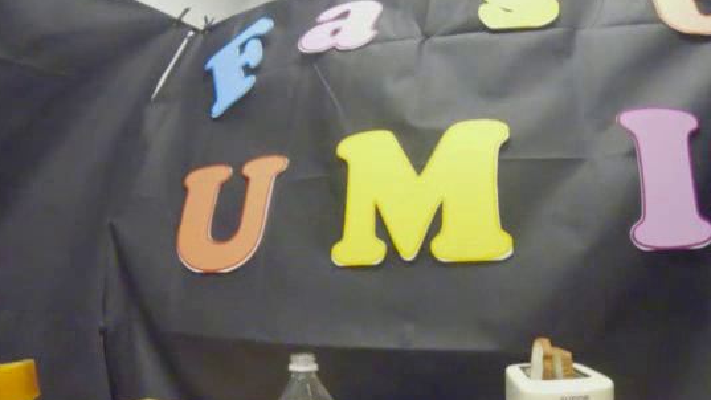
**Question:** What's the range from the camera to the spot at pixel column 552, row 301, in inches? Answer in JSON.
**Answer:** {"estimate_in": 23.9}

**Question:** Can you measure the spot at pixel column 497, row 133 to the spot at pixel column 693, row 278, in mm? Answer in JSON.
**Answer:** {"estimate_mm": 471}

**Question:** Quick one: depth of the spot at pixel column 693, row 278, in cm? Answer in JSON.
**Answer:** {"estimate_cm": 49.9}

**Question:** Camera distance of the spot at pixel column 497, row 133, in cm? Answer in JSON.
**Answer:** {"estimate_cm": 77.7}

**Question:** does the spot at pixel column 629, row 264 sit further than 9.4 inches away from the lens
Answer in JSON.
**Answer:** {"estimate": true}

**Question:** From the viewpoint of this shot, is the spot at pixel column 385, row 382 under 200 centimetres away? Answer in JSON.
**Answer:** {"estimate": true}

